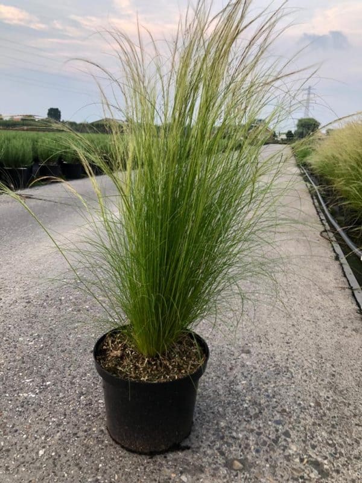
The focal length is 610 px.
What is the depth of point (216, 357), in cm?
176.0
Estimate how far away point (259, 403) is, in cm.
155.3
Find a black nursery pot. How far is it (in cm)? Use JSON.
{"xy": [149, 408], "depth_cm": 131.3}
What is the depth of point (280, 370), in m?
1.71
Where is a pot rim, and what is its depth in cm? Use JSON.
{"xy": [150, 384], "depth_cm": 127.9}
